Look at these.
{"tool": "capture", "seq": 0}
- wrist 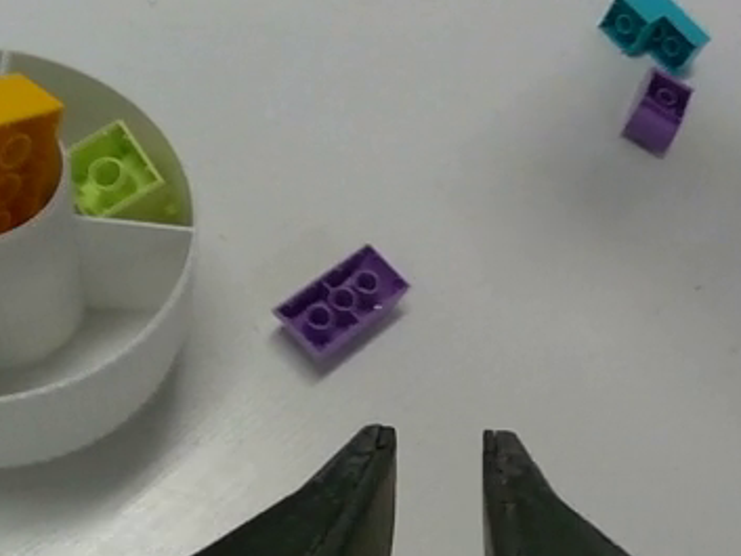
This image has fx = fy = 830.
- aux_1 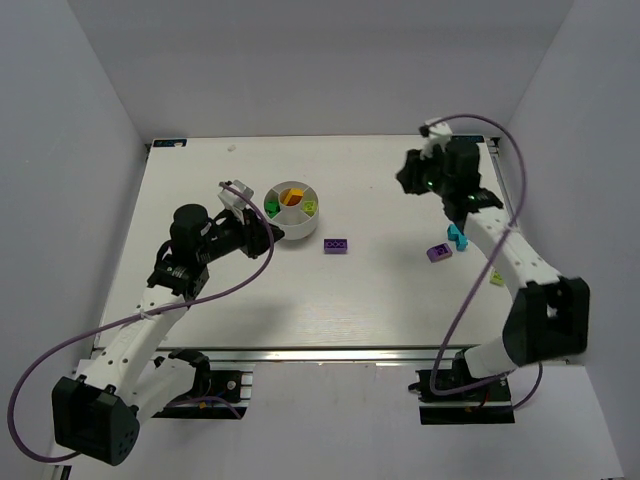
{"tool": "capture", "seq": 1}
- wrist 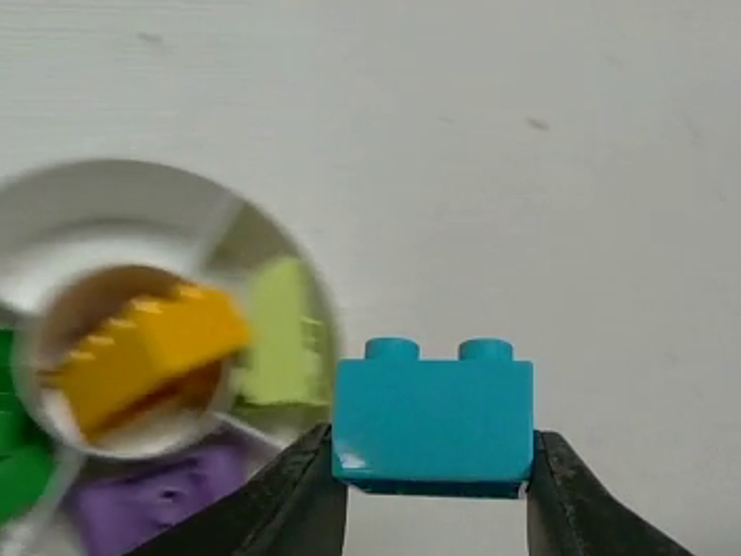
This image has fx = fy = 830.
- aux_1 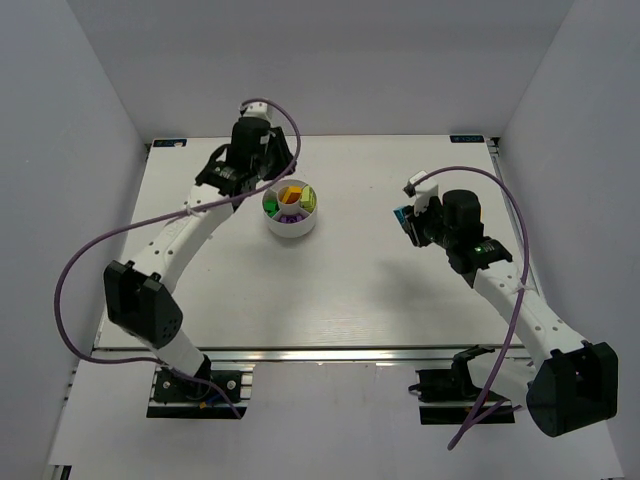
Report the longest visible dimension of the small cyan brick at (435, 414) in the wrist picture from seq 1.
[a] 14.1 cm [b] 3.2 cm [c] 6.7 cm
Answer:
b
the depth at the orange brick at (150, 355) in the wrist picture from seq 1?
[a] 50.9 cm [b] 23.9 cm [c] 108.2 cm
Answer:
b
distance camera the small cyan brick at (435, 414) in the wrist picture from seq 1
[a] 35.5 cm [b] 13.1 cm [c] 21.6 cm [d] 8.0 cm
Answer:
b
